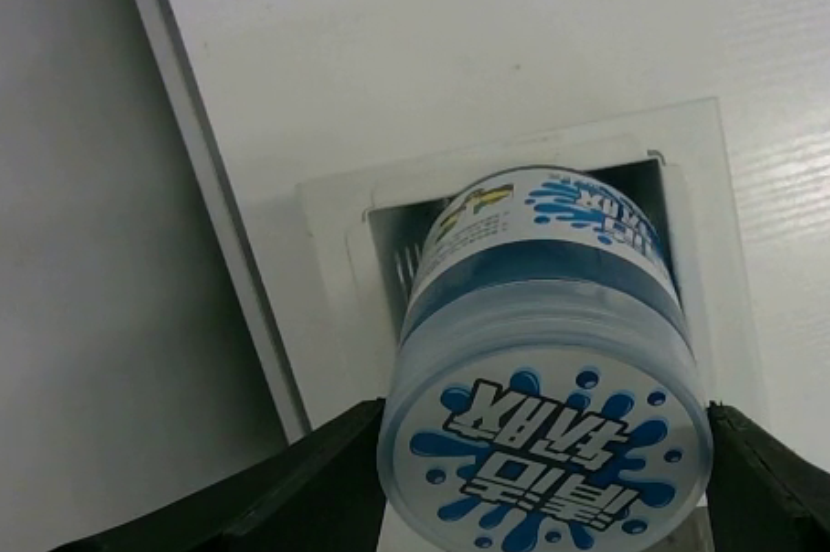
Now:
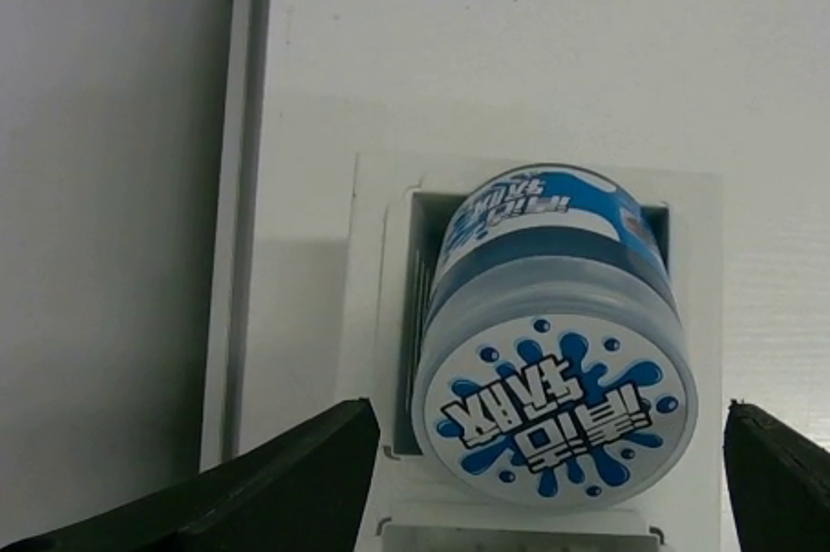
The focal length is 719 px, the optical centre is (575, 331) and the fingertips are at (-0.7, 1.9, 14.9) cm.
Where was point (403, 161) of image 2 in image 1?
[348, 183]
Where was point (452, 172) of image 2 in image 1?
[404, 179]
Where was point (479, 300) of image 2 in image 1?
[439, 345]
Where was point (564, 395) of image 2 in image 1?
[544, 440]
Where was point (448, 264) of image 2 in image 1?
[415, 293]
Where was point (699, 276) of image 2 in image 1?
[703, 213]
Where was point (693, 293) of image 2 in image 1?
[700, 229]
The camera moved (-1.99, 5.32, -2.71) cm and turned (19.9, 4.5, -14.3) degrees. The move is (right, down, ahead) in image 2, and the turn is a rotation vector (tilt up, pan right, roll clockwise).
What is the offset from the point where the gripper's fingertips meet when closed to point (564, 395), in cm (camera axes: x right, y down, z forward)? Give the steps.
Match in image 1: (544, 440)
Lens distortion: small
Corrected for the turn = (544, 440) rotated by (-19.9, -4.5, 14.3) degrees = (416, 700)
Parallax in y = 700 - 395 = 305 px
Pixels from centre = 700 - 331 = 369 px
Depth = (focal length * move down - pixels from centre * move ahead) / parallax = (719 * 5.32 - 369 * (-2.71)) / 305 = (3825.08 - (-999.99)) / 305 = 4825.07 / 305 = 15.8 cm
Right of the camera = (x - centre x) * depth / focal length = (564 - 575) * 15.8 / 719 = -0.2 cm
Down from the camera = (y - centre y) * depth / focal length = (395 - 331) * 15.8 / 719 = 1.4 cm
Offset = (right, down, depth) - fingertips = (-0.2, 1.4, 15.8) - (-0.7, 1.9, 14.9) = (0.5, -0.5, 0.9) cm
Would closing now pinch that exact spot? maybe
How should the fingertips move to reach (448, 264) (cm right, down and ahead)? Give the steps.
Match in image 1: (415, 293)
Lens distortion: small
Corrected for the turn = (415, 293) rotated by (-19.9, -4.5, 14.3) degrees = (331, 499)
Parallax in y = 499 - 264 = 235 px
Pixels from centre = 499 - 331 = 168 px
Depth = (focal length * move down - pixels from centre * move ahead) / parallax = (719 * 5.32 - 168 * (-2.71)) / 235 = (3825.08 - (-455.28)) / 235 = 4280.36 / 235 = 18.2 cm
Right of the camera = (x - centre x) * depth / focal length = (448 - 575) * 18.2 / 719 = -3.2 cm
Down from the camera = (y - centre y) * depth / focal length = (264 - 331) * 18.2 / 719 = -1.7 cm
Offset = (right, down, depth) - fingertips = (-3.2, -1.7, 18.2) - (-0.7, 1.9, 14.9) = (-2.5, -3.6, 3.3) cm
Would closing now pinch that exact spot? no
